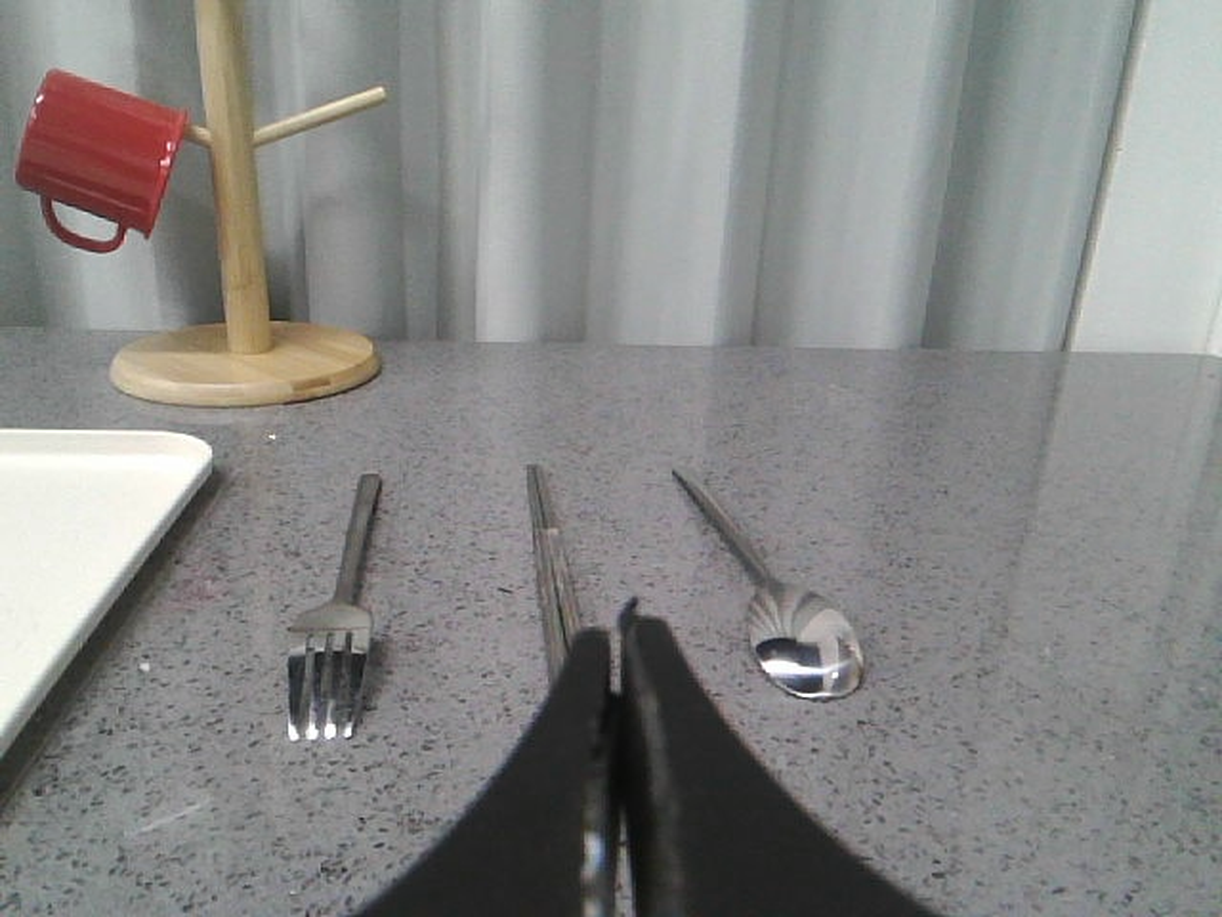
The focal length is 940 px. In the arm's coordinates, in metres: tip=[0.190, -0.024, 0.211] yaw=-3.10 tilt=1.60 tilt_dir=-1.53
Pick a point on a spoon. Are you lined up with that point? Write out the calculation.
Spoon: at (793, 633)
Going straight down, the gripper lands: below the picture
Gap right in the picture ~ 0.058 m
Gap up in the picture ~ 0.172 m
Picture right, in the arm's axes = (cos(yaw), sin(yaw)) = (cos(-3.10), sin(-3.10)) = (-0.999, -0.042)
Picture up, in the arm's axes = (-sin(yaw), cos(yaw)) = (0.042, -0.999)
Move = gap right * picture right + gap up * picture up = 0.058 * (-0.999, -0.042) + 0.172 * (0.042, -0.999) = (-0.051, -0.174) m
Goal = tip + move = (0.190, -0.024) + (-0.051, -0.174) = (0.139, -0.198) m
Length of the move = sqrt((-0.051)**2 + (-0.174)**2) = 0.181 m
Lined up (within 0.02 m)? 0.181 >= 0.02, so no
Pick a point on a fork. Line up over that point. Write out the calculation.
Fork: at (340, 612)
Going straight down, the gripper lands: below the picture
Gap right in the picture ~ -0.089 m
Gap up in the picture ~ 0.169 m
Picture right, in the arm's axes = (cos(yaw), sin(yaw)) = (cos(-3.10), sin(-3.10)) = (-0.999, -0.042)
Picture up, in the arm's axes = (-sin(yaw), cos(yaw)) = (0.042, -0.999)
Move = gap right * picture right + gap up * picture up = -0.089 * (-0.999, -0.042) + 0.169 * (0.042, -0.999) = (0.096, -0.165) m
Goal = tip + move = (0.190, -0.024) + (0.096, -0.165) = (0.286, -0.189) m
Length of the move = sqrt(0.096**2 + (-0.165)**2) = 0.191 m
Already lined up (within 0.02 m)? 0.191 >= 0.02, so no
